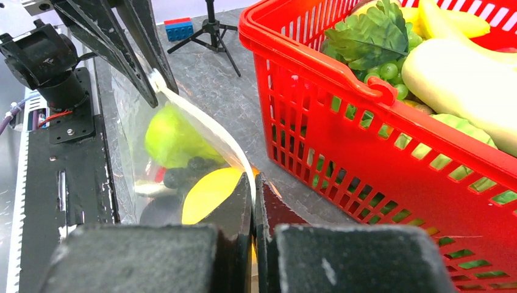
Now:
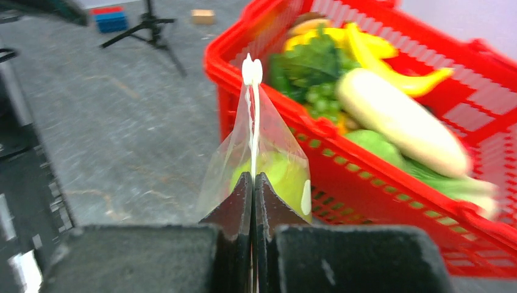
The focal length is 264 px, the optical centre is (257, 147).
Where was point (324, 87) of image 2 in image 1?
[386, 68]
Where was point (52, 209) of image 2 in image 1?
[102, 189]
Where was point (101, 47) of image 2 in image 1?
[167, 52]
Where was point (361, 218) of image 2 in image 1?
[436, 234]
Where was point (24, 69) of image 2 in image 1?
[103, 71]
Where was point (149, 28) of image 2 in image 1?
[209, 32]
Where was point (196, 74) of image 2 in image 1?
[250, 75]
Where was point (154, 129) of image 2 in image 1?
hidden
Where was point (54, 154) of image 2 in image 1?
[112, 141]
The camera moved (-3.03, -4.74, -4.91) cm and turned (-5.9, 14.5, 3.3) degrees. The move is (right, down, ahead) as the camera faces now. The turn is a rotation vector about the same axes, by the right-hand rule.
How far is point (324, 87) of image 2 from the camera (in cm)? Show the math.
Same point in image 1: (386, 68)
Lens distortion: small
Corrected for the turn = (386, 68) rotated by (5.9, -14.5, -3.3) degrees = (309, 40)
Shift in y = 40 - 87 = -47 px
Pixels from centre = 40 - 147 = -107 px
Depth = (focal length * move down - pixels from centre * move ahead) / shift = (264 * (-4.74) - (-107) * (-4.91)) / (-47) = (-1251.36 - 525.37) / (-47) = -1776.73 / (-47) = 37.8 cm
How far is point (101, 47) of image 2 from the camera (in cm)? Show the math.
Same point in image 1: (167, 52)
Lens distortion: small
Corrected for the turn = (167, 52) rotated by (5.9, -14.5, -3.3) degrees = (69, 12)
Shift in y = 12 - 47 = -35 px
Pixels from centre = 12 - 147 = -135 px
Depth = (focal length * move down - pixels from centre * move ahead) / shift = (264 * (-4.74) - (-135) * (-4.91)) / (-35) = (-1251.36 - 662.85) / (-35) = -1914.21 / (-35) = 54.7 cm
